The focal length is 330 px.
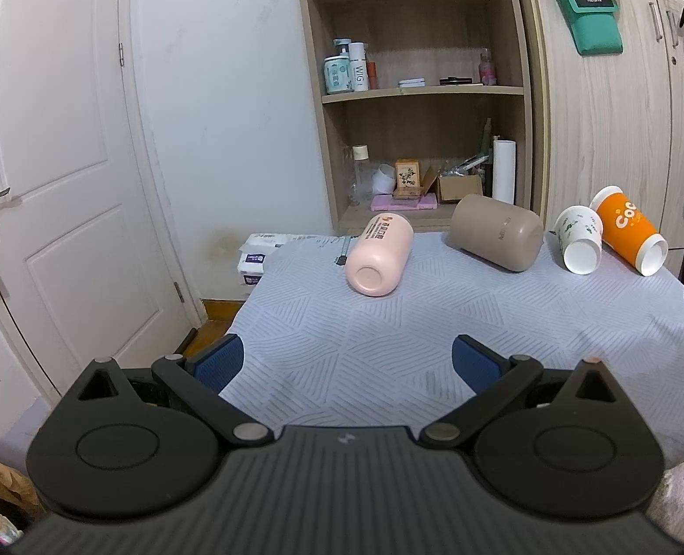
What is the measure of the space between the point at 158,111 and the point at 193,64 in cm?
26.3

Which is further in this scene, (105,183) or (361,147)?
(105,183)

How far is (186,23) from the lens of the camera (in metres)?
0.89

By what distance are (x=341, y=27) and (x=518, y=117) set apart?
0.59m

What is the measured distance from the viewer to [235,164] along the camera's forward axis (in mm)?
1178

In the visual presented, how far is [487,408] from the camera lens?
6.7cm

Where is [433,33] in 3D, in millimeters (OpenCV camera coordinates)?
(271, -716, 738)

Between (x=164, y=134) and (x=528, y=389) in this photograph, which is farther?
(x=164, y=134)

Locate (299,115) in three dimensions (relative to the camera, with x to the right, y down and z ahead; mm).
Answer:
(-149, -565, 1038)

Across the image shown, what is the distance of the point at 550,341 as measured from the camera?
0.834 ft

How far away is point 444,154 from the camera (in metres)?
0.93

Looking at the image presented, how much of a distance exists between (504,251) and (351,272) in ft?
0.59

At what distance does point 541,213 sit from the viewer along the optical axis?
0.64 m

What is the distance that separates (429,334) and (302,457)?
0.840 ft

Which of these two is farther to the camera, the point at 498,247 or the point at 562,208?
the point at 562,208

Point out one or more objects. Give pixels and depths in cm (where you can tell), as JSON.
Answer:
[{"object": "orange paper cup", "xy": [628, 230]}, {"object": "white door", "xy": [56, 188]}, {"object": "pale patterned cloth", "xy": [384, 337], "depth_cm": 29.9}, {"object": "brown cup", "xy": [496, 232], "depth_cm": 35.0}, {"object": "pink cup", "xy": [380, 259], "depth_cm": 33.1}, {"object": "white floral paper cup", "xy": [579, 238], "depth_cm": 31.8}]

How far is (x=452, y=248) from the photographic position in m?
0.44

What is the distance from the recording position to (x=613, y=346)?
8.90 inches
